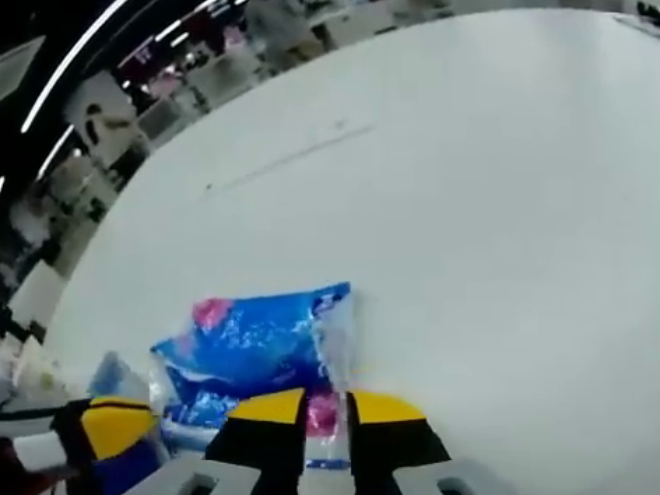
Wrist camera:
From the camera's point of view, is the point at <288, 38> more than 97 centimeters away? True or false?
True
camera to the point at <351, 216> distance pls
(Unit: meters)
0.230 meters
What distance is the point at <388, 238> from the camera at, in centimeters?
20.0 centimeters
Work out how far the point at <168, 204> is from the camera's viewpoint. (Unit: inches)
17.3 inches
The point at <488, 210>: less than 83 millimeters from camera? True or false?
False
